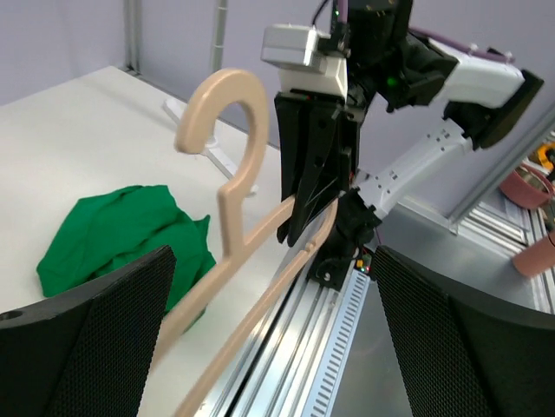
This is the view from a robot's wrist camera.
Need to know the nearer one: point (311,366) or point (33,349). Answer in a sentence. That's point (33,349).
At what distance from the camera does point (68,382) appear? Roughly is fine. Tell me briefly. Roughly 7 centimeters from the viewpoint.
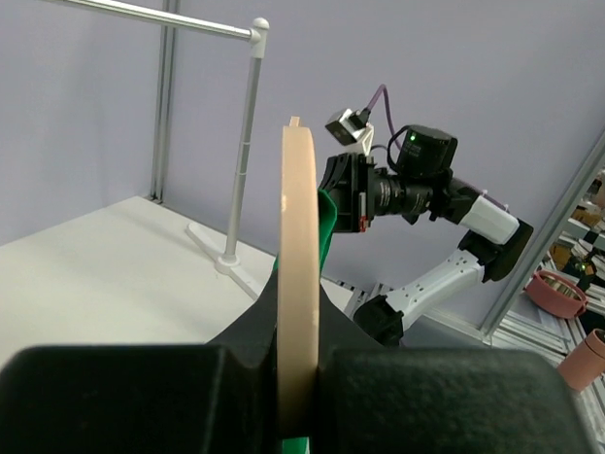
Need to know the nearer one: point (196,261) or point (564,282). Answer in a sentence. That's point (196,261).
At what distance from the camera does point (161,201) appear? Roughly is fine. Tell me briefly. Roughly 120 centimeters from the viewpoint.
